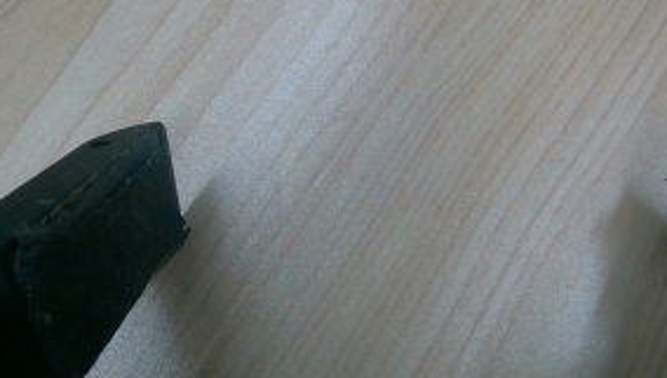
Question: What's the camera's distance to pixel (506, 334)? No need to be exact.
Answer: About 9 cm.

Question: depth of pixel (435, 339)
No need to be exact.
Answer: Somewhere near 9 cm.

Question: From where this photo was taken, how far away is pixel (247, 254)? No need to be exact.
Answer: I'd say 10 cm.

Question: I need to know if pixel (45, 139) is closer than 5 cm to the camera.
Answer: No.

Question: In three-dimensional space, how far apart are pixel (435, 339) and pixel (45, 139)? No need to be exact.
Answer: Looks like 9 cm.

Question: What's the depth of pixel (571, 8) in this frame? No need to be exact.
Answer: It's roughly 11 cm from the lens.

